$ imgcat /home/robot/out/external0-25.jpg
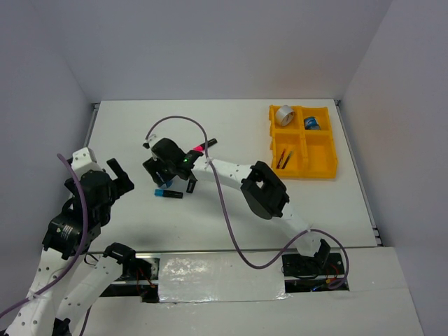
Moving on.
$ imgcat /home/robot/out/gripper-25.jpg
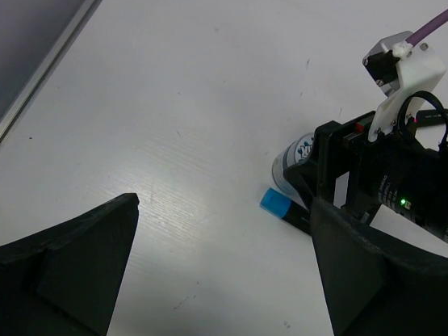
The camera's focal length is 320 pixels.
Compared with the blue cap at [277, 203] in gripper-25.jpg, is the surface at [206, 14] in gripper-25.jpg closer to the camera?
nope

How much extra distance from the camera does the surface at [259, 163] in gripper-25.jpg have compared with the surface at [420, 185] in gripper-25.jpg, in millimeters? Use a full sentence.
How much farther the surface at [259, 163] in gripper-25.jpg is than the surface at [420, 185] in gripper-25.jpg from the camera: 188 mm.

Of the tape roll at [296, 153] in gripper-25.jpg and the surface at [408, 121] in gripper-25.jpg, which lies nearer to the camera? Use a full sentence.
Measured from the camera, the closer of the tape roll at [296, 153] in gripper-25.jpg and the surface at [408, 121] in gripper-25.jpg is the surface at [408, 121] in gripper-25.jpg.

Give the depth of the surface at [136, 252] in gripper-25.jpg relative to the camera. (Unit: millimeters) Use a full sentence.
The estimated depth of the surface at [136, 252] in gripper-25.jpg from the camera is 365 mm.

